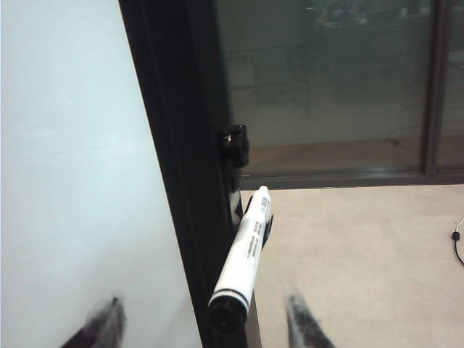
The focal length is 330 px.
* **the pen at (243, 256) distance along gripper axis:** 4.6 centimeters.
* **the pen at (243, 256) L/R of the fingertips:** Right.
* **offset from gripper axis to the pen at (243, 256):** Right 1.2 centimeters; down 2.9 centimeters.
